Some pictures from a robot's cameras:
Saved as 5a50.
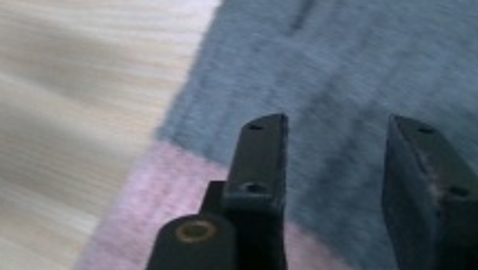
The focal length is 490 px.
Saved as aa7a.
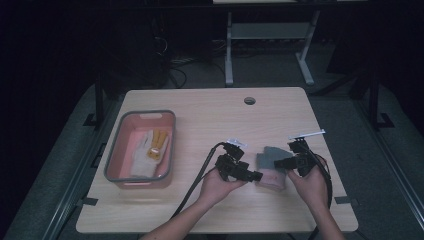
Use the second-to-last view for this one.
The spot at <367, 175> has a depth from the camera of 5.3 inches.
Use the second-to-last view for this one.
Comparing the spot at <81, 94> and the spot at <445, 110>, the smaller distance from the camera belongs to the spot at <445, 110>.
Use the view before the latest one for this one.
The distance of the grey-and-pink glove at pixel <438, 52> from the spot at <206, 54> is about 2.8 inches.
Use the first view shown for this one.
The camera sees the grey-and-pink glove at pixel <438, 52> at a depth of 5.4 inches.
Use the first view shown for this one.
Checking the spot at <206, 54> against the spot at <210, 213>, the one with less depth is the spot at <210, 213>.
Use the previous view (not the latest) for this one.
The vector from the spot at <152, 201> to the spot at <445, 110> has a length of 3.6 inches.
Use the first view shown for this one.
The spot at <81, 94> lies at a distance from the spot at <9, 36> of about 2.0 inches.
